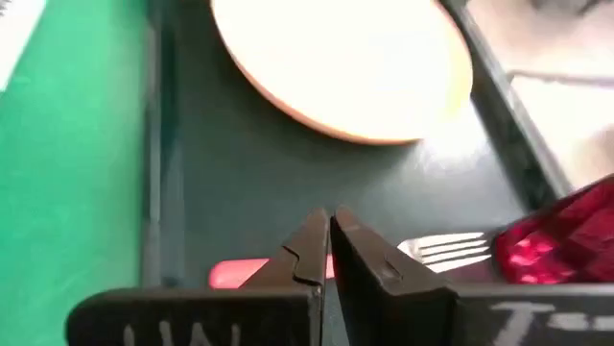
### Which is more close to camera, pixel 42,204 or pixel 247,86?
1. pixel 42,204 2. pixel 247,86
1.

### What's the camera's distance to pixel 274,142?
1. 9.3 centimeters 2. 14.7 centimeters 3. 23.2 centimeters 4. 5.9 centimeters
3.

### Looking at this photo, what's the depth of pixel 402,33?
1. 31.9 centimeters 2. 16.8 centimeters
1.

